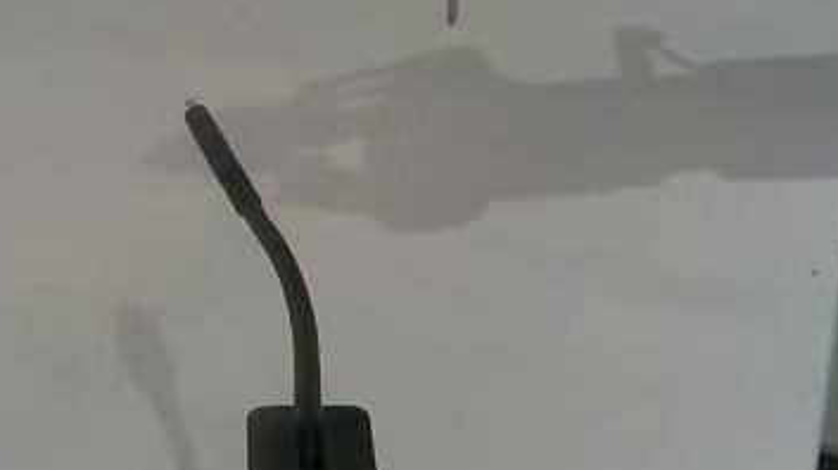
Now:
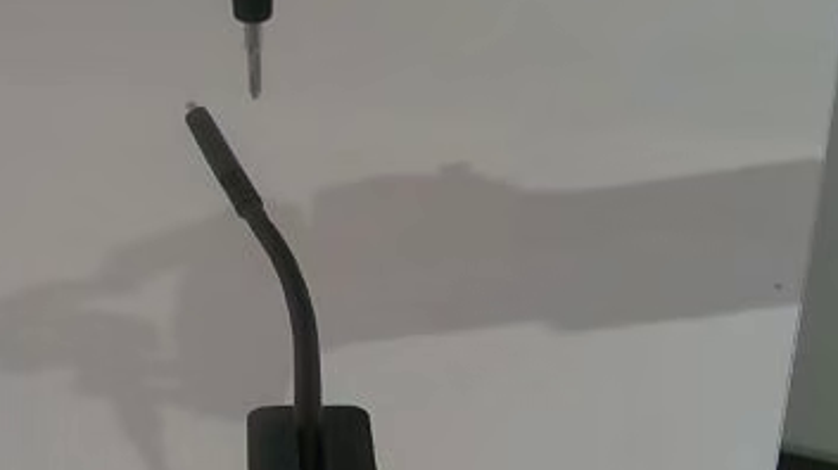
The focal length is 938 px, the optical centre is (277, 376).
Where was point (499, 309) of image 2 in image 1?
[511, 291]
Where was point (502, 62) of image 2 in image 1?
[512, 28]
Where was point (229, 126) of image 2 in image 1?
[219, 91]
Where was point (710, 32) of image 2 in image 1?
out of view
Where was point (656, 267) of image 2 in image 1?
[680, 247]
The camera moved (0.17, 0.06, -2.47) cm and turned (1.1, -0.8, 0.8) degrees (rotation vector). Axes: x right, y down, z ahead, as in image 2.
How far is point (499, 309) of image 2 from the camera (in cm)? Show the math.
Same point in image 1: (511, 291)
Lens distortion: small
Corrected for the turn = (511, 291) rotated by (-1.1, 0.8, -0.8) degrees = (523, 306)
Shift in x = 523 - 499 = 24 px
Pixels from centre = 523 - 277 = 246 px
Depth = (focal length * move right - pixels from centre * move ahead) / shift = (938 * 0.17 - 246 * (-2.47)) / 24 = (159.46 - (-607.62)) / 24 = 767.08 / 24 = 32.0 cm
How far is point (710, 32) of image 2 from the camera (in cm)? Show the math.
Same point in image 1: out of view, so can't triangulate
Estimated depth ~ 39.5 cm
